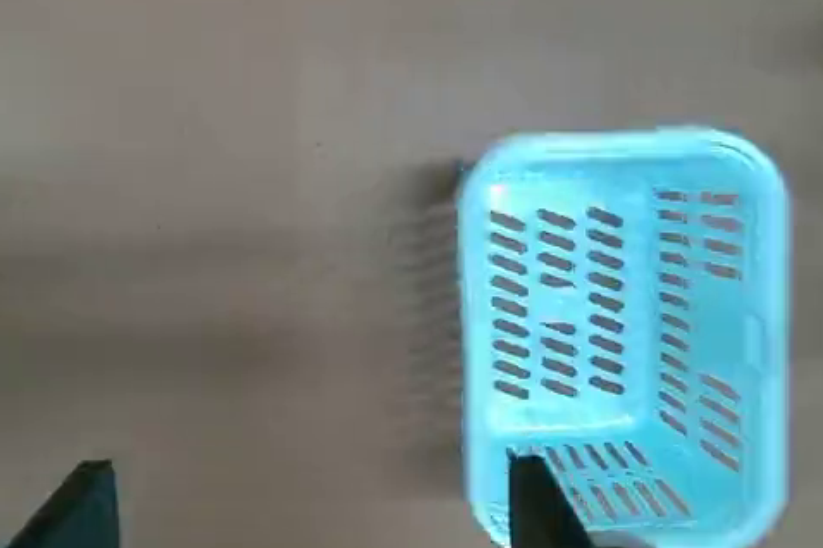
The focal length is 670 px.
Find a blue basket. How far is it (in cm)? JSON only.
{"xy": [620, 330], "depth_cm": 55.8}
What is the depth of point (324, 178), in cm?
55.5
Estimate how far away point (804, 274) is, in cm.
56.1
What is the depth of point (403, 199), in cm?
55.6
